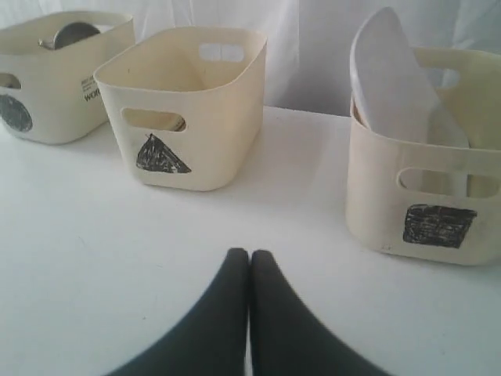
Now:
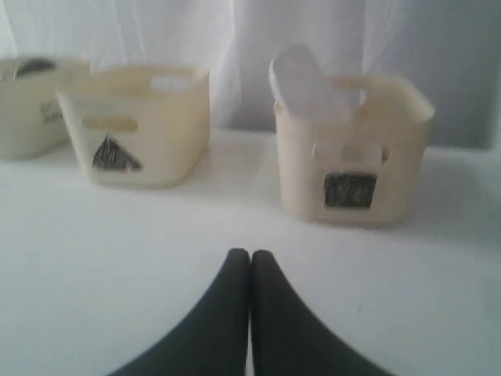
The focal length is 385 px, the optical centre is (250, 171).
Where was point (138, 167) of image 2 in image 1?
[185, 171]
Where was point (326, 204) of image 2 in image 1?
[404, 237]
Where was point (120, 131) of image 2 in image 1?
[165, 130]
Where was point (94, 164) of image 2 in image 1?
[138, 164]
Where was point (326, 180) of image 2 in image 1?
[410, 211]
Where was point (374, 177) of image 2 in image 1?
[472, 214]
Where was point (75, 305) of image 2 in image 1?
[117, 358]
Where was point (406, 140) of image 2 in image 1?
out of view
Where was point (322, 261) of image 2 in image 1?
[402, 314]
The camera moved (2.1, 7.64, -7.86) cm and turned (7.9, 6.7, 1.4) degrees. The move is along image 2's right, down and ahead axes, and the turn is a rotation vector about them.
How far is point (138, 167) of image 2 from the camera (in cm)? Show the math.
Match in image 1: (185, 171)
Lens distortion: small
Without the rotation = (185, 171) rotated by (-7.9, -6.7, -1.4) degrees = (137, 227)
Parallax in y = 227 - 167 = 60 px
Pixels from centre = 227 - 171 = 56 px
Depth = (focal length * move down - pixels from centre * move ahead) / parallax = (385 * 7.64 - 56 * (-7.86)) / 60 = (2941.4 - (-440.16)) / 60 = 3381.56 / 60 = 56.4 cm
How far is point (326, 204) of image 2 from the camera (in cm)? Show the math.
Match in image 1: (404, 237)
Lens distortion: small
Without the rotation = (404, 237) rotated by (-7.9, -6.7, -1.4) degrees = (360, 286)
Parallax in y = 286 - 204 = 82 px
Pixels from centre = 286 - 171 = 115 px
Depth = (focal length * move down - pixels from centre * move ahead) / parallax = (385 * 7.64 - 115 * (-7.86)) / 82 = (2941.4 - (-903.9)) / 82 = 3845.3 / 82 = 46.9 cm
